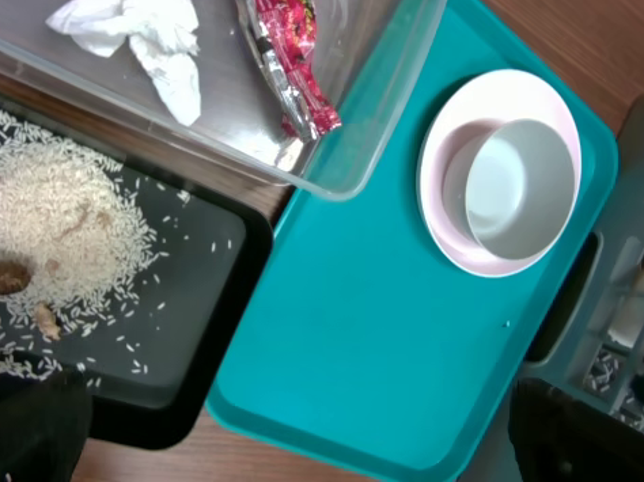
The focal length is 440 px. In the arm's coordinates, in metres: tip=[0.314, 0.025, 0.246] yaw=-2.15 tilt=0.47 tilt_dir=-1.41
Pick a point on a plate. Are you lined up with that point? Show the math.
Plate: pixel (507, 95)
Where the gripper would land: (182, 237)
Offset right in the image ≈ 0.285 m
Offset up in the image ≈ 0.120 m
Image right, in the arm's axes = (cos(yaw), sin(yaw)) = (cos(-2.15), sin(-2.15)) = (-0.547, -0.837)
Image up, in the arm's axes = (-sin(yaw), cos(yaw)) = (0.837, -0.547)
Move = offset right × image right + offset up × image up = 0.285 × (-0.547, -0.837) + 0.120 × (0.837, -0.547) = (-0.055, -0.304) m
New position = tip + move = (0.314, 0.025) + (-0.055, -0.304) = (0.259, -0.279) m
Distance to move = √((-0.055)² + (-0.304)²) = 0.309 m
Lined up (within 0.02 m)? 0.309 ≥ 0.02, so no
